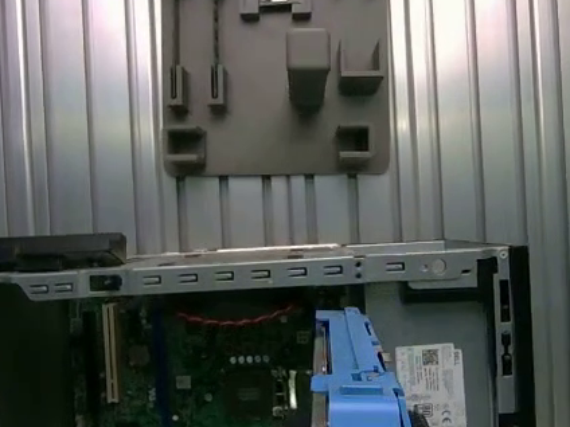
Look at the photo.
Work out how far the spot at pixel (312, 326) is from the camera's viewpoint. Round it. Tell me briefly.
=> Roughly 0.47 metres from the viewpoint.
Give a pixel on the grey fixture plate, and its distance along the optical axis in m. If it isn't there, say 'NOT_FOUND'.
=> (253, 102), 0.49 metres
